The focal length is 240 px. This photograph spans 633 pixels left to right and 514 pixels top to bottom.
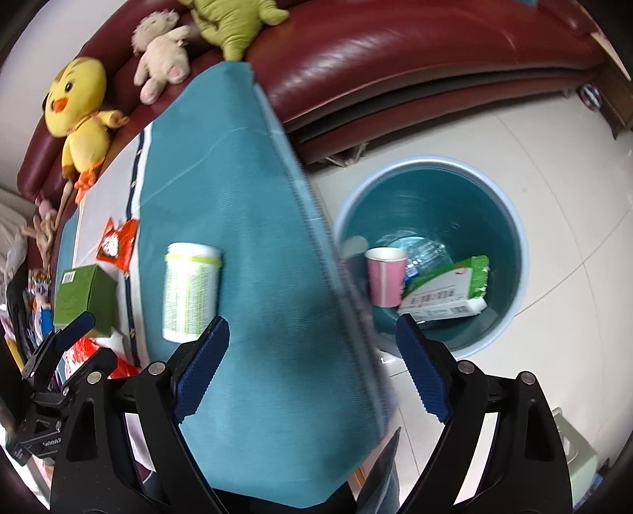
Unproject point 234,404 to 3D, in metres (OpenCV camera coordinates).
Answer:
(-0.075, 0.143, 0.193)

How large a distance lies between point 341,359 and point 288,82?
1.631ft

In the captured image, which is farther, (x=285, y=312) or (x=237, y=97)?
(x=237, y=97)

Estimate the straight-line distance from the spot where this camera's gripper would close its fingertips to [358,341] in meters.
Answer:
0.078

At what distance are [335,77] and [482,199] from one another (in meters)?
0.367

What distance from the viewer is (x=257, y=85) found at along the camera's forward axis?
36.2 cm

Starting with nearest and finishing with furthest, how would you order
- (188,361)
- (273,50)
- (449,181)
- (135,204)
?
(188,361)
(449,181)
(135,204)
(273,50)

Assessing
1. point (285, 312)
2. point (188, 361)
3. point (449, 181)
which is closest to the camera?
point (188, 361)

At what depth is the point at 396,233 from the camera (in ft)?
1.391

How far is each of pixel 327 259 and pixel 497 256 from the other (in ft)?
0.757

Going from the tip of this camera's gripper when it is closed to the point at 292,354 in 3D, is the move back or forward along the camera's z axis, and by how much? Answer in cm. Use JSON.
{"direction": "forward", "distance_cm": 5.8}

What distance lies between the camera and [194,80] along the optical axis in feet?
1.178

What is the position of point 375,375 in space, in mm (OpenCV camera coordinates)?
(51, 98, 177)

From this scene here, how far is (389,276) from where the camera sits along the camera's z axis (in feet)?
1.187

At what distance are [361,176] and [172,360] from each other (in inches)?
30.03

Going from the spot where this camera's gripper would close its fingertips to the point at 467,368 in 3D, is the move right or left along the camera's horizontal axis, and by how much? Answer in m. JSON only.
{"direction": "right", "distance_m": 0.055}

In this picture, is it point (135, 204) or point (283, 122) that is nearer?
point (135, 204)

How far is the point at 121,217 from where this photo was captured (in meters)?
0.336

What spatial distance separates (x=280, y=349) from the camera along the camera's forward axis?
190mm

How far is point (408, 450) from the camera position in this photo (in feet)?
1.667

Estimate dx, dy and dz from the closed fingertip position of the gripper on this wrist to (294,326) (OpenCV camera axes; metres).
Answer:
(-0.016, 0.022, 0.062)

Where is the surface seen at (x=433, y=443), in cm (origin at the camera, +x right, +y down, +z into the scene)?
(35.7, 55.6, 49.1)

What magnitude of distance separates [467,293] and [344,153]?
0.609 meters

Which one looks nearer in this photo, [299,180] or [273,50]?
[299,180]

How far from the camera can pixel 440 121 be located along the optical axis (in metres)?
0.699

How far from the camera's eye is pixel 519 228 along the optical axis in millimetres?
200

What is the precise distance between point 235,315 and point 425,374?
0.558ft
